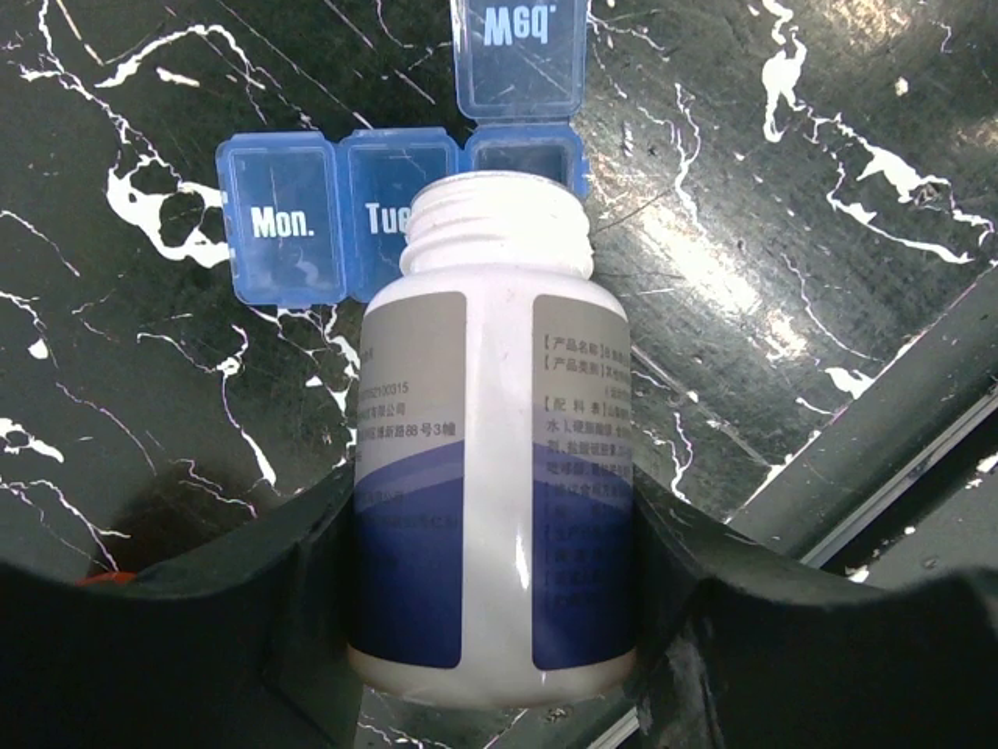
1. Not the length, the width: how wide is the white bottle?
Approx. 4.5 cm.
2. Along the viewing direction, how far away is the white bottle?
Approx. 8.8 cm.
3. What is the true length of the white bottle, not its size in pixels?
Approx. 8.3 cm.
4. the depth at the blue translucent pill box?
Approx. 14.1 cm.
